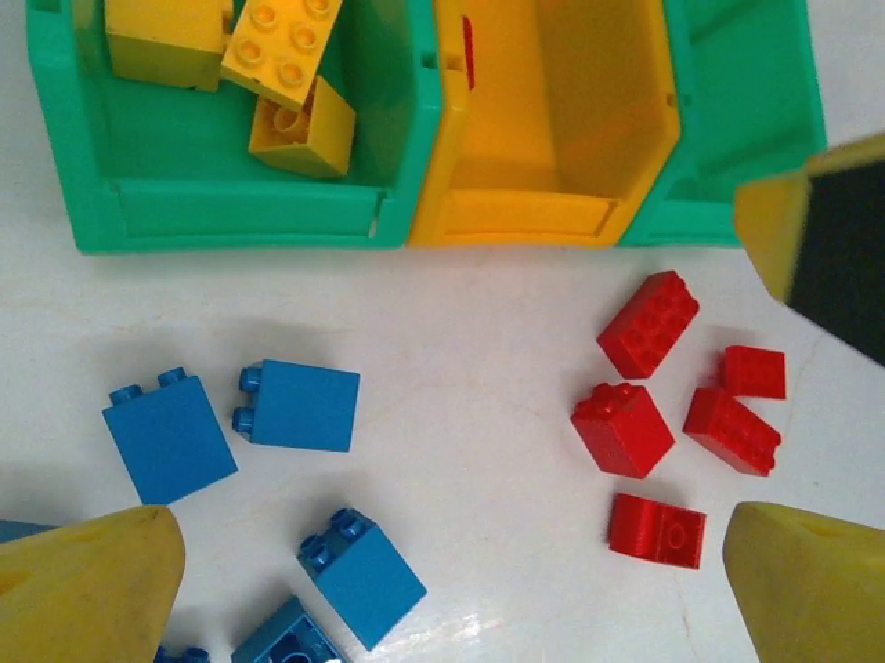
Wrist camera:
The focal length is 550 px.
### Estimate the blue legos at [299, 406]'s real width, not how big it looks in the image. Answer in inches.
1.5 inches.

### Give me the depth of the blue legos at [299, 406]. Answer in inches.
8.2 inches.

